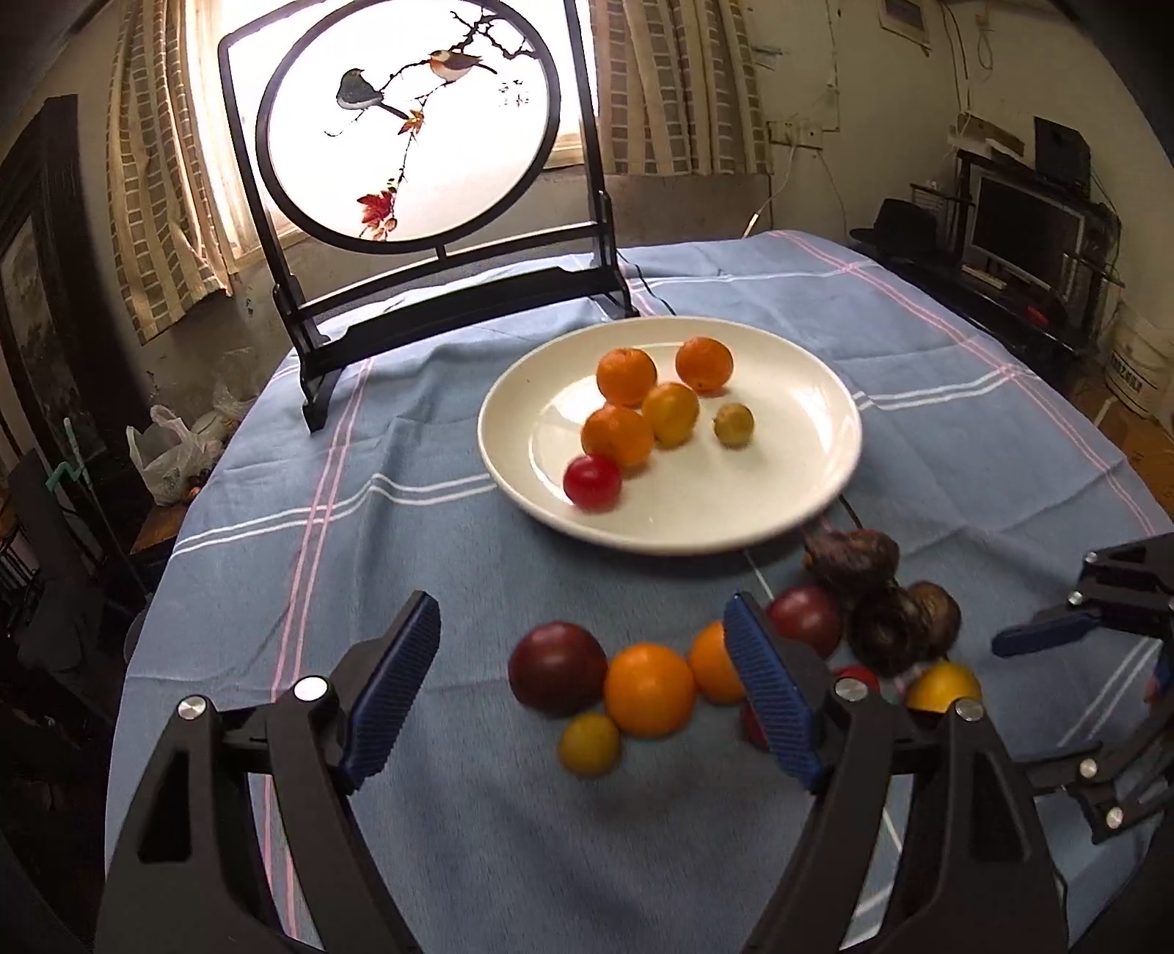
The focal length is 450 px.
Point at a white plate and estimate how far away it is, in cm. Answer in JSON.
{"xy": [703, 494], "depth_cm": 25.7}
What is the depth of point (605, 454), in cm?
25.5
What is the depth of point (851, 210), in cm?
102.3
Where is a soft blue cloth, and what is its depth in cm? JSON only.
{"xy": [690, 859], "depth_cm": 12.3}
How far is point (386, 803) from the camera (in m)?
0.147
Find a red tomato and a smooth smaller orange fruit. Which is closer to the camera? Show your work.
Red tomato: pixel (593, 478), depth ≈ 24.2 cm
Smooth smaller orange fruit: pixel (715, 674), depth ≈ 15.9 cm
Comparison: 15.9 < 24.2
Closer to the camera: smooth smaller orange fruit
